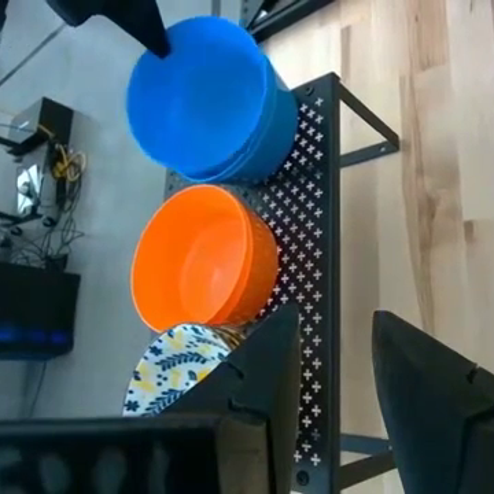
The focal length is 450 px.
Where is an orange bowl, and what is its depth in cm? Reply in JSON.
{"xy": [206, 254], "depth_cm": 38.8}
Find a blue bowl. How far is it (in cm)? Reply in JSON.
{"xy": [198, 91], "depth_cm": 37.6}
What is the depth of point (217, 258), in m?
0.383
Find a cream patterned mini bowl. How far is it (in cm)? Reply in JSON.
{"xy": [188, 350], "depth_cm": 30.4}
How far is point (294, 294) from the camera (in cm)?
33.9
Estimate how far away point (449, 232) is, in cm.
41.4
